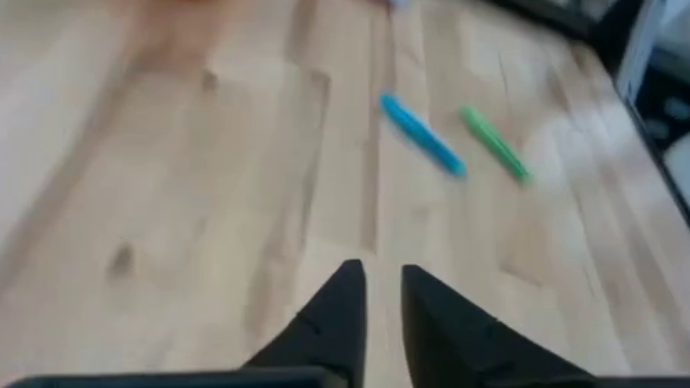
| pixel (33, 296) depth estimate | 18 cm |
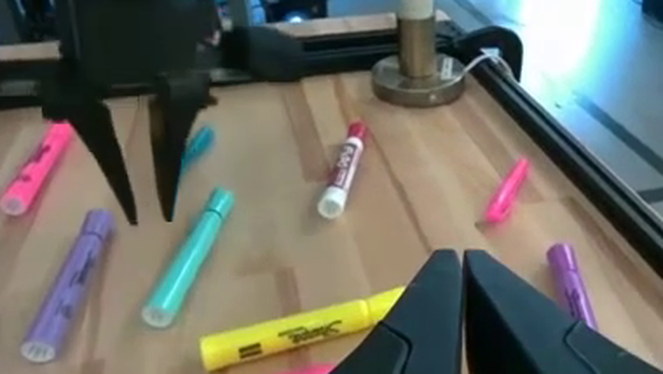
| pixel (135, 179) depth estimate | 48 cm |
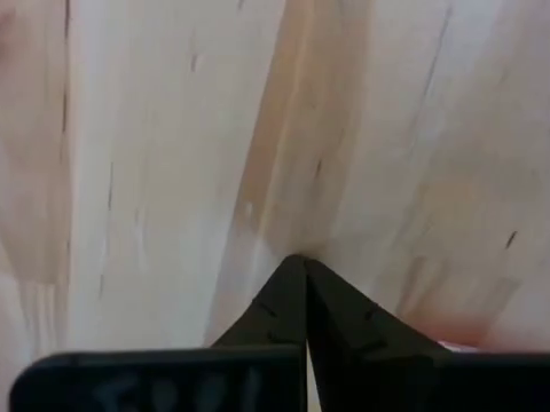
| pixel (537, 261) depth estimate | 11 cm |
